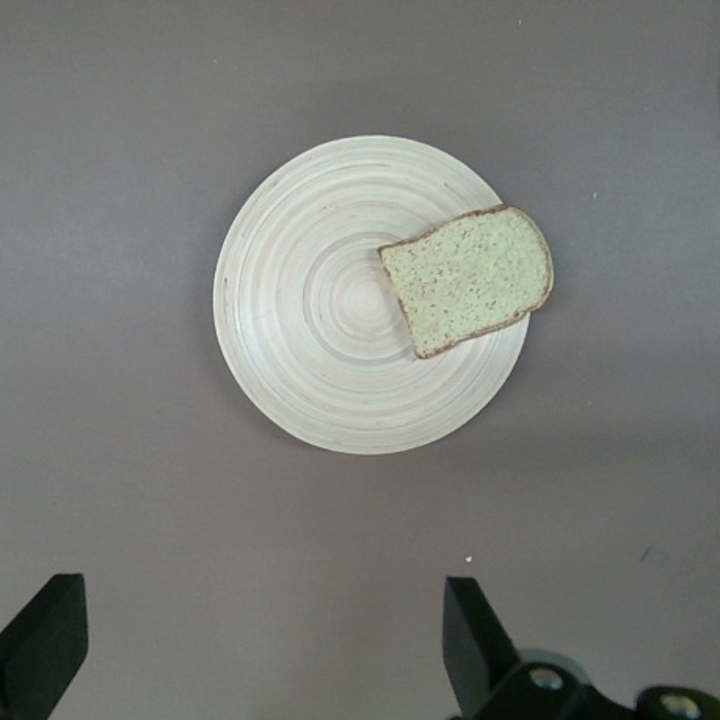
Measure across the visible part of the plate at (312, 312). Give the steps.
True span: about 30.4 cm
Edges: (326, 142), (403, 450)
Apparent span = sqrt((403 - 326)^2 + (450 - 142)^2) = 317 px
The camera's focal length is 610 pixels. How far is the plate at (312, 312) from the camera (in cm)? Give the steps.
Distance = focal length * true span / apparent span = 610 * 30.4 / 317 = 58.5 cm
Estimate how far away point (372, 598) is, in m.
0.669
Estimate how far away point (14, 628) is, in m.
0.122
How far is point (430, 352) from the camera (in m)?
0.590
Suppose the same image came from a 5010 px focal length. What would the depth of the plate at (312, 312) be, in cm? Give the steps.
Distance = focal length * true span / apparent span = 5010 * 30.4 / 317 = 480.5 cm
